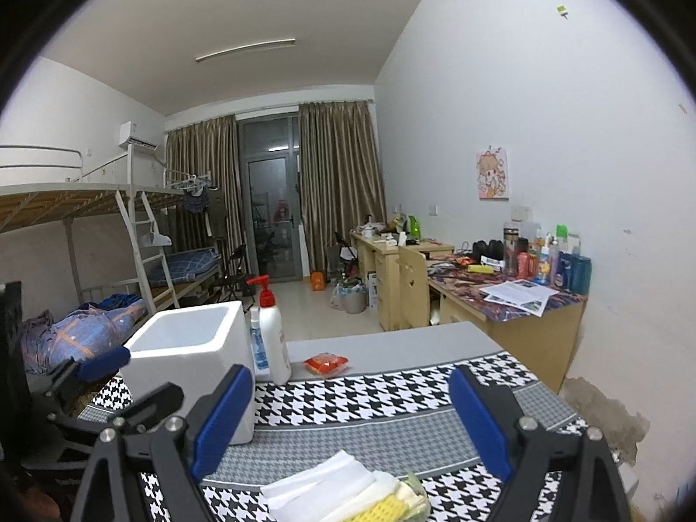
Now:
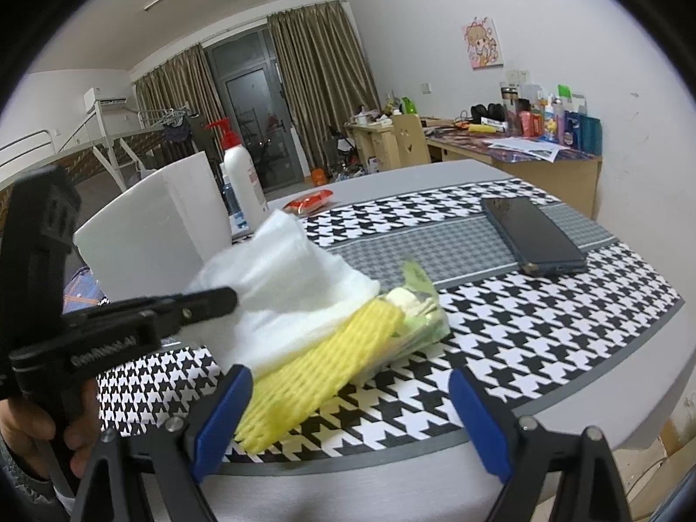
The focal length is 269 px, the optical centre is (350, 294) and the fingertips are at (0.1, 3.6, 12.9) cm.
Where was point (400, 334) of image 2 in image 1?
[401, 518]
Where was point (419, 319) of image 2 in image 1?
[413, 509]
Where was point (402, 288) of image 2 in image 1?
[404, 483]
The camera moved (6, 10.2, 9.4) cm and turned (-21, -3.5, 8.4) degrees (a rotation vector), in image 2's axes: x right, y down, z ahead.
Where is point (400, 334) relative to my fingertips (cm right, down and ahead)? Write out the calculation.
Same point in image 1: (401, 518)
Lens distortion: too large to triangulate
Estimated depth ≈ 15.3 cm
Right of the camera = (x - centre x) × depth / focal length = (400 - 350) × 15.3 / 269 = 2.8 cm
Down from the camera = (y - centre y) × depth / focal length = (334 - 294) × 15.3 / 269 = 2.3 cm
Offset = (right, down, depth) - fingertips = (2.8, 2.3, 15.3) - (0.1, 3.6, 12.9) = (2.7, -1.3, 2.4) cm
Would the fingertips close on that exact spot? no
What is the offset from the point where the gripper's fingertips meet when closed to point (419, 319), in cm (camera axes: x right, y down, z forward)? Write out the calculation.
Same point in image 1: (413, 509)
Lens distortion: too large to triangulate
Estimated depth ≈ 15.6 cm
Right of the camera = (x - centre x) × depth / focal length = (419 - 350) × 15.6 / 269 = 4.0 cm
Down from the camera = (y - centre y) × depth / focal length = (319 - 294) × 15.6 / 269 = 1.4 cm
Offset = (right, down, depth) - fingertips = (4.0, 1.4, 15.6) - (0.1, 3.6, 12.9) = (3.9, -2.2, 2.7) cm
Would the fingertips close on that exact spot? no
